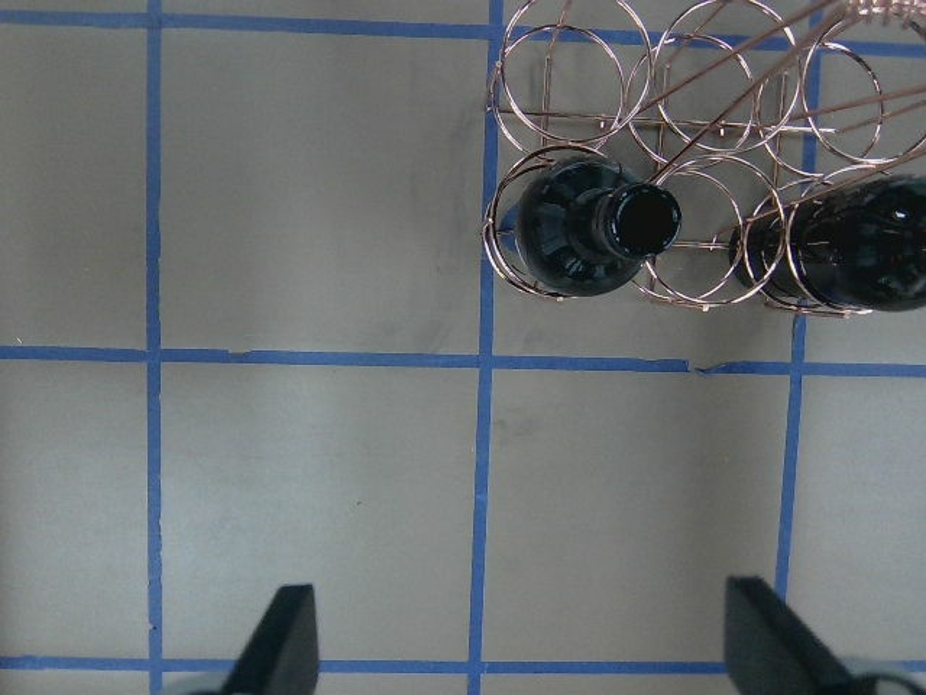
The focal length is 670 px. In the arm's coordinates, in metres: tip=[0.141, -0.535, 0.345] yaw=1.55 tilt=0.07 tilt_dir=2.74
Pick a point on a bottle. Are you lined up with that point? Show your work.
Bottle: at (589, 223)
Spot straight below the gripper: (471, 414)
Error right in the image ≈ 0.044 m
Error up in the image ≈ 0.107 m
Image right, in the arm's axes = (cos(yaw), sin(yaw)) = (cos(1.55), sin(1.55)) = (0.021, 1.000)
Image up, in the arm's axes = (-sin(yaw), cos(yaw)) = (-1.000, 0.021)
Move = error right × image right + error up × image up = 0.044 × (0.021, 1.000) + 0.107 × (-1.000, 0.021) = (-0.106, 0.046) m
Goal = tip + move = (0.141, -0.535) + (-0.106, 0.046) = (0.035, -0.489) m
Length of the move = √((-0.106)² + 0.046²) = 0.116 m
Lined up (within 0.02 m)? 0.116 ≥ 0.02, so no
